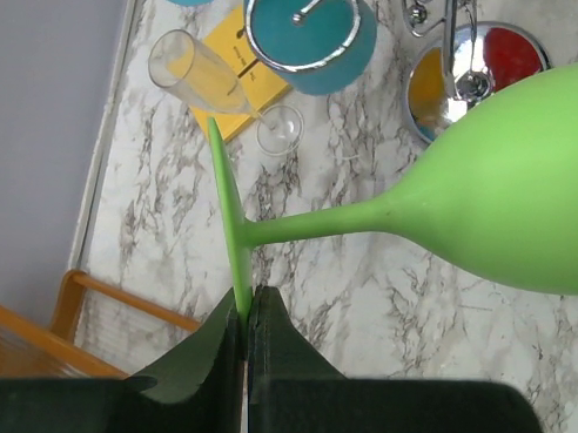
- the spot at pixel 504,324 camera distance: 17.8 in
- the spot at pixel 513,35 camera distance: 18.5 in
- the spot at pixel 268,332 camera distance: 4.0 in
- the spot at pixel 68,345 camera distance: 19.5 in
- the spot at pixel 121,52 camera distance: 29.5 in
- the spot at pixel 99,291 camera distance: 27.3 in
